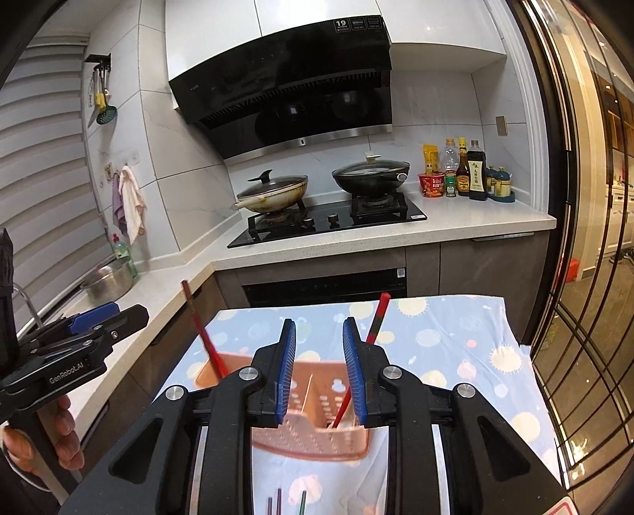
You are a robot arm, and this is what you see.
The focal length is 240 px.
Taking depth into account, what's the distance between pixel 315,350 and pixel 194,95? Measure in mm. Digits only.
1059

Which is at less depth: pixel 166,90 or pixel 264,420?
pixel 264,420

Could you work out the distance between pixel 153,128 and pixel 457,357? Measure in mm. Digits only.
1163

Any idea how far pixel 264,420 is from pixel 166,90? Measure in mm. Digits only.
1217

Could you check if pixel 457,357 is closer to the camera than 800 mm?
yes

